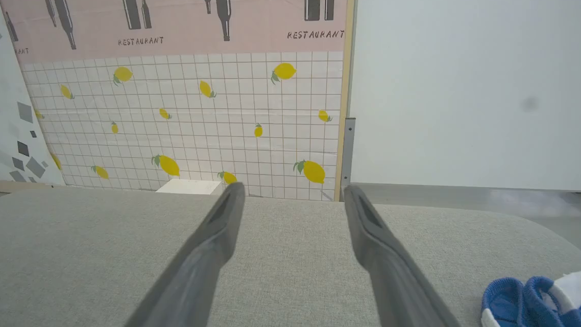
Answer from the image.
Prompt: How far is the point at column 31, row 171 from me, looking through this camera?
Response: Around 114.9 cm.

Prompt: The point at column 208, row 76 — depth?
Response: Around 86.8 cm.

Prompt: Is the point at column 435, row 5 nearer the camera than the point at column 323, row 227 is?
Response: Nope.

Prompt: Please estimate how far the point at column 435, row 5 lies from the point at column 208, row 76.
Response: Around 79.2 cm.

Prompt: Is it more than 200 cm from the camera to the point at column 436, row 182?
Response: Nope.

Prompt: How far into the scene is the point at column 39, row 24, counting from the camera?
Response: Around 86.7 cm.

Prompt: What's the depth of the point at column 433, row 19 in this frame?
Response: Around 84.9 cm.

